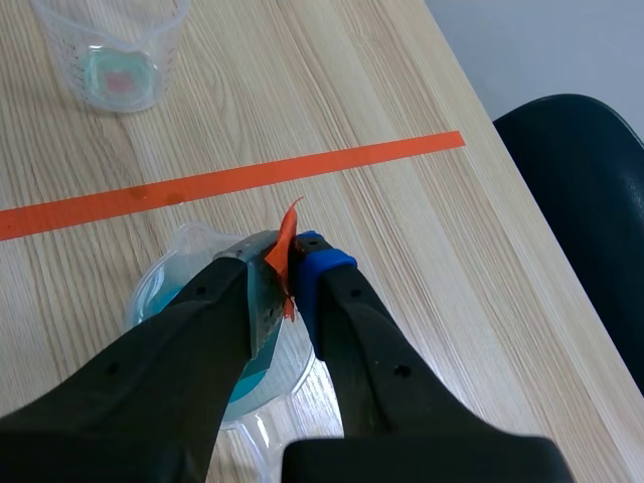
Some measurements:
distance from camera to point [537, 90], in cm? Estimated at 98.1 cm.
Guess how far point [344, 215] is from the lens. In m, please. Estimated at 0.349 m.
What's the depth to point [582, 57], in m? Roughly 0.882 m from the viewpoint.
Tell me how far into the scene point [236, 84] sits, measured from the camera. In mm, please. Roughly 353 mm.
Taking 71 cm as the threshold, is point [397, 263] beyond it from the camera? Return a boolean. false
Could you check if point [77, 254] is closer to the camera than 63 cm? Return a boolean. true
